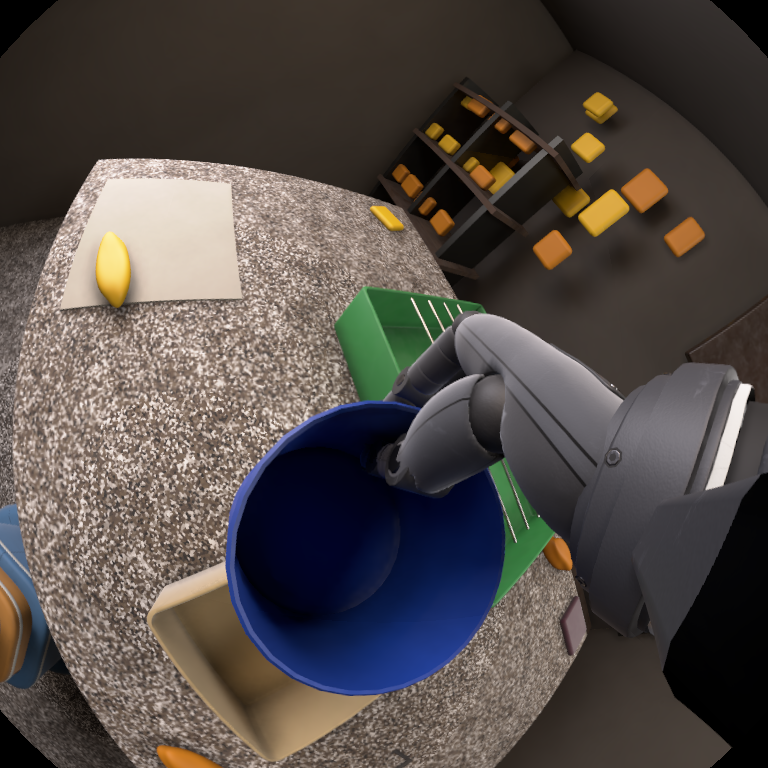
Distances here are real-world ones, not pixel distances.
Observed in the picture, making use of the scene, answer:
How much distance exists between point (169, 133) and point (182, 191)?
99.9 centimetres

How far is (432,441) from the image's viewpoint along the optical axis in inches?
3.74

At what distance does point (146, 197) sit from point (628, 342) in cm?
189.7

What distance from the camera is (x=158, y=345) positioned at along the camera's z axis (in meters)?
0.404

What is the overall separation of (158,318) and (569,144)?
6.641 ft

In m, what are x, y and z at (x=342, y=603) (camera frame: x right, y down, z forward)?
(-0.027, 0.143, 0.161)

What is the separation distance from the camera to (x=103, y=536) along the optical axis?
243mm

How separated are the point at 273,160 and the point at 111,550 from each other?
188.2cm

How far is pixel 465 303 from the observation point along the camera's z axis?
0.762m

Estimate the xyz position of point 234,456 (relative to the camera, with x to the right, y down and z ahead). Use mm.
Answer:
(-225, 109, 411)

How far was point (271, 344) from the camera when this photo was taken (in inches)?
21.03

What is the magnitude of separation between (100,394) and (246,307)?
318 mm

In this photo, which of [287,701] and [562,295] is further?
[562,295]

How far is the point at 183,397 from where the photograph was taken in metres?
0.400

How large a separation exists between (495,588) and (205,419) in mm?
440

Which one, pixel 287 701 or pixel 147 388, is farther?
pixel 147 388

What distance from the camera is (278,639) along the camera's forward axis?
8.8 centimetres

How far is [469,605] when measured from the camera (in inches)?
4.64

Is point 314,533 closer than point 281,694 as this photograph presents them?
Yes

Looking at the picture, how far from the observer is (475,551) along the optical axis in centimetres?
13.8

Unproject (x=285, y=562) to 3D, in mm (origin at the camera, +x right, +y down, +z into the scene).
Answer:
(-60, 108, 156)

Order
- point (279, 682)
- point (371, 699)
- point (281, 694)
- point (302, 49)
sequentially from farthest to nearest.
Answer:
point (302, 49)
point (279, 682)
point (281, 694)
point (371, 699)

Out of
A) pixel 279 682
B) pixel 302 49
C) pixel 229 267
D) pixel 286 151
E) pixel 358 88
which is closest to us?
pixel 279 682
